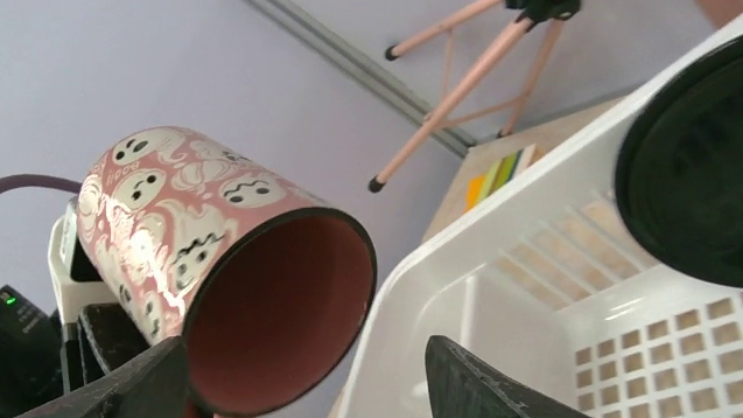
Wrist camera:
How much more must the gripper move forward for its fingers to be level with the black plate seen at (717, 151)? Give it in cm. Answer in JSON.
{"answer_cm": 14.4}
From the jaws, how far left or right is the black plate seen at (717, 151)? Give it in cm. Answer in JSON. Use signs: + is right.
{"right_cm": 21.8}
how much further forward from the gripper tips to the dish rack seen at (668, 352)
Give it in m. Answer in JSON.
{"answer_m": 0.096}
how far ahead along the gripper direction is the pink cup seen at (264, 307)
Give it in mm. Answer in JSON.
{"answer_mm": 45}
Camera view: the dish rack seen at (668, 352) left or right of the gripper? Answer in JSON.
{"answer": "right"}
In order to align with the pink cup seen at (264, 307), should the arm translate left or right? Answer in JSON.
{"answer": "left"}
